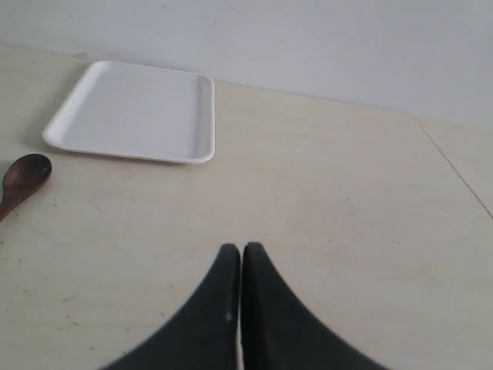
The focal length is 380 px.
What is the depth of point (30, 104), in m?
0.497
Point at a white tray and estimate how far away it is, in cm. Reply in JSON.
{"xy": [131, 111], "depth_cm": 52.7}
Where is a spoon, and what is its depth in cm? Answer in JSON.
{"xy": [28, 173], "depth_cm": 37.4}
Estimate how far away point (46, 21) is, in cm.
60.9
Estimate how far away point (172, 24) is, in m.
0.611
